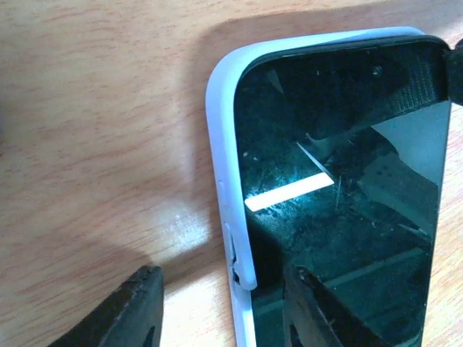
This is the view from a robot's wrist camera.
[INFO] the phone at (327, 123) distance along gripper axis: 0.016 m
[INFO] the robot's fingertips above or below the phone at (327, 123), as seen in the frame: below
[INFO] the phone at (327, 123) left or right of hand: right
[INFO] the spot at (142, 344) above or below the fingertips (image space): below
